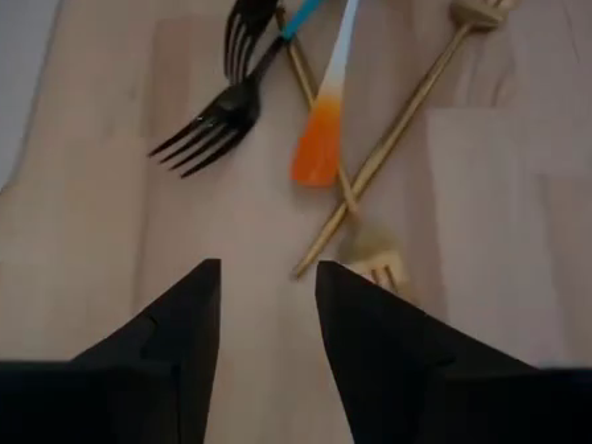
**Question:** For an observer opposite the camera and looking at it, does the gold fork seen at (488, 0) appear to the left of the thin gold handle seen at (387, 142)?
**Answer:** yes

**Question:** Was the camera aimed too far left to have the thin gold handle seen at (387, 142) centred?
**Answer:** yes

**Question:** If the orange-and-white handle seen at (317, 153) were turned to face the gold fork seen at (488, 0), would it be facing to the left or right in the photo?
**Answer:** right

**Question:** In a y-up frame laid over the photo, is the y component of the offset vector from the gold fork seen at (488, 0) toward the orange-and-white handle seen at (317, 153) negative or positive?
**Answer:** negative

